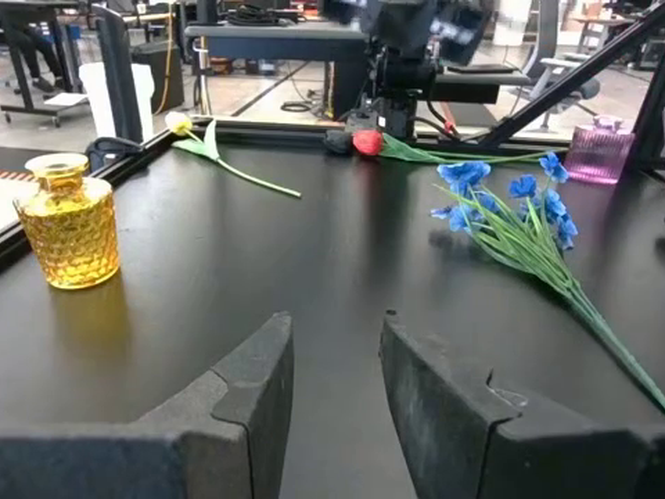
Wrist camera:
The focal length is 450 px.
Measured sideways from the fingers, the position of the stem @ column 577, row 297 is 217 mm right.
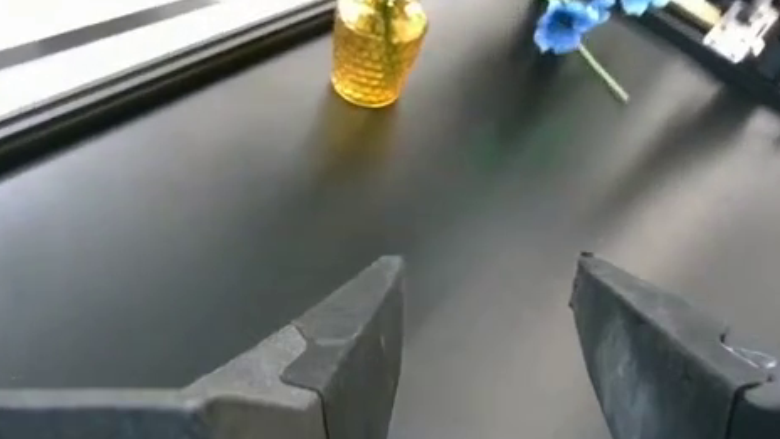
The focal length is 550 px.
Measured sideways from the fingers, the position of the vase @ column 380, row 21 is 59 mm left.
